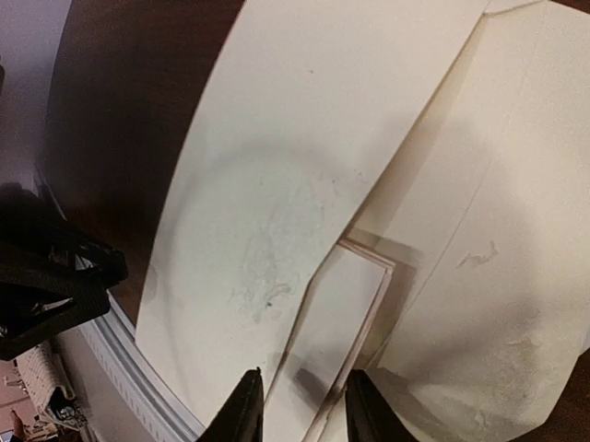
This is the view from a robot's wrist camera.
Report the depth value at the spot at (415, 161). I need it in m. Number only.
0.087
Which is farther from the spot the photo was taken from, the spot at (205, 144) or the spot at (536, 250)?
spot at (205, 144)
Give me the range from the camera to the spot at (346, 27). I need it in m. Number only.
0.094
